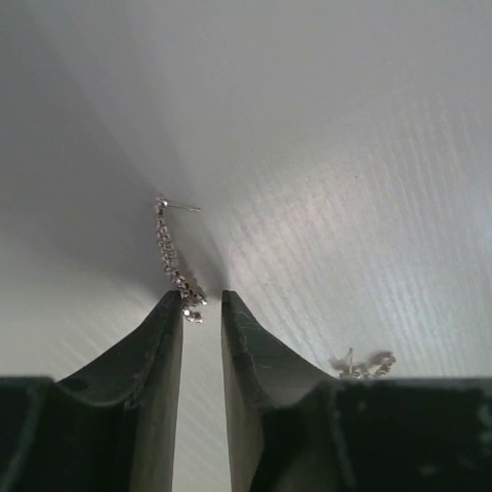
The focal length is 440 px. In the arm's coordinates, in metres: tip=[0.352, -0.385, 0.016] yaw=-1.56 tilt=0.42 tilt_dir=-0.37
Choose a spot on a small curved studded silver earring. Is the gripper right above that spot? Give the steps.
Small curved studded silver earring: pixel (182, 282)
Going straight down, the gripper lands at: (200, 297)
Gap right in the picture ≈ -0.006 m
Gap up in the picture ≈ 0.006 m
Picture right, in the arm's axes = (cos(yaw), sin(yaw)) = (cos(-1.56), sin(-1.56)) = (0.011, -1.000)
Picture up, in the arm's axes = (-sin(yaw), cos(yaw)) = (1.000, 0.011)
Move = gap right · picture right + gap up · picture up = -0.006 · (0.011, -1.000) + 0.006 · (1.000, 0.011) = (0.006, 0.006) m
Target = tip + move = (0.352, -0.385) + (0.006, 0.006) = (0.358, -0.379) m
Length of the move = √(0.006² + 0.006²) = 0.008 m
Lined up (within 0.02 m)? 0.008 < 0.02, so yes
